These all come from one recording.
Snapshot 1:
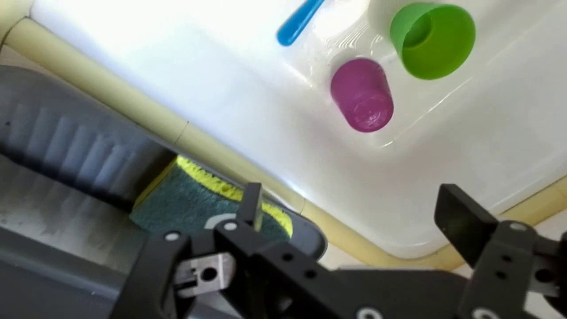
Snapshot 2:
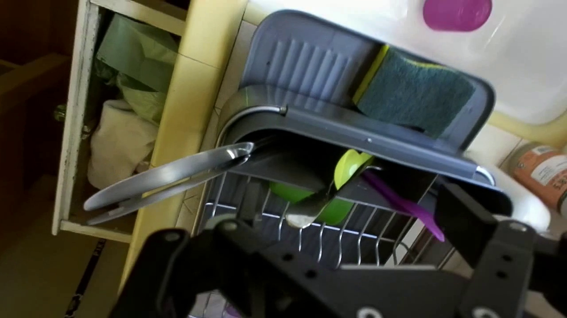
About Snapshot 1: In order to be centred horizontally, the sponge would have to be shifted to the right.
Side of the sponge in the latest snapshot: right.
